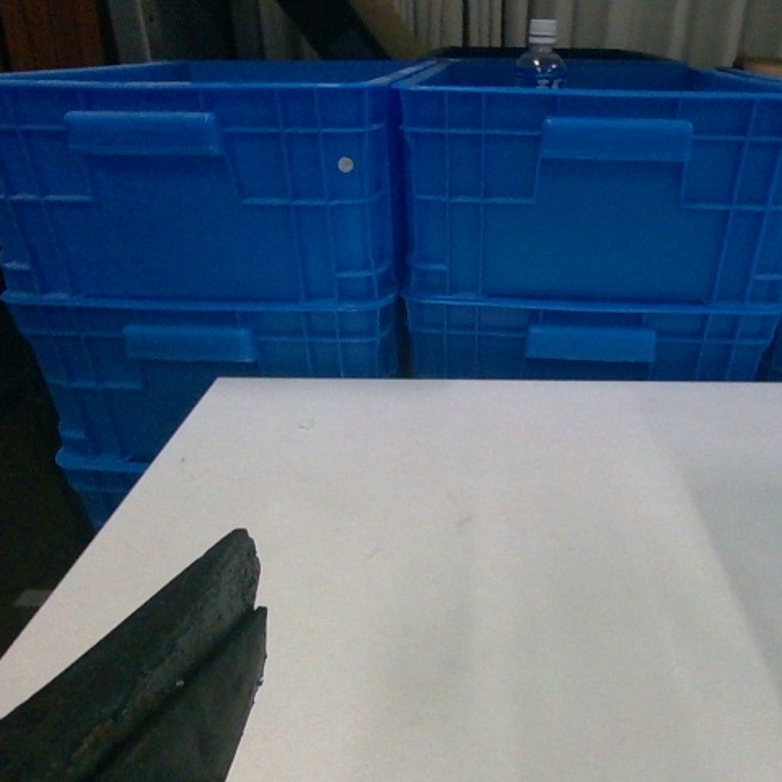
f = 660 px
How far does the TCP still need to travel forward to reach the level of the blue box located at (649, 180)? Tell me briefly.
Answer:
0.426m along the approach axis.
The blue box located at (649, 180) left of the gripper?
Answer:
No
